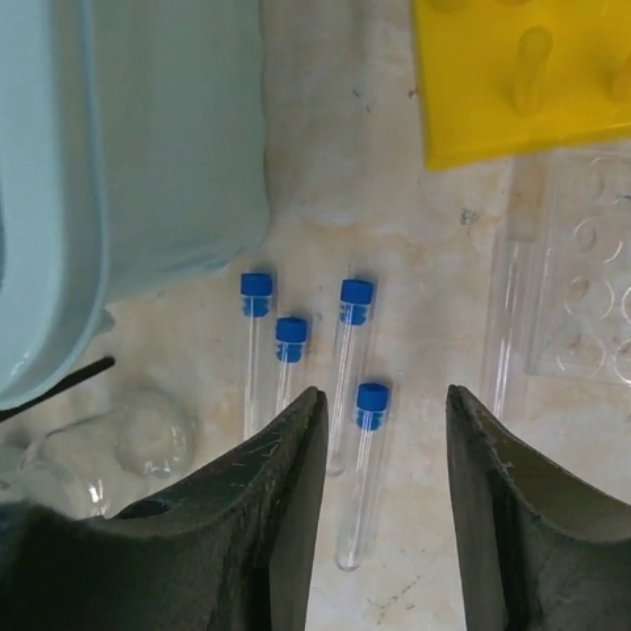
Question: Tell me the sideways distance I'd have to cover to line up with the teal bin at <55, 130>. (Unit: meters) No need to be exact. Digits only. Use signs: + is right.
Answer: -0.05

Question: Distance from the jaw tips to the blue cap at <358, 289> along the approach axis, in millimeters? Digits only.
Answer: 74

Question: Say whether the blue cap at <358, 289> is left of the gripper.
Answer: Yep

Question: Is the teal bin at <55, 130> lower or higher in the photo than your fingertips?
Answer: Higher

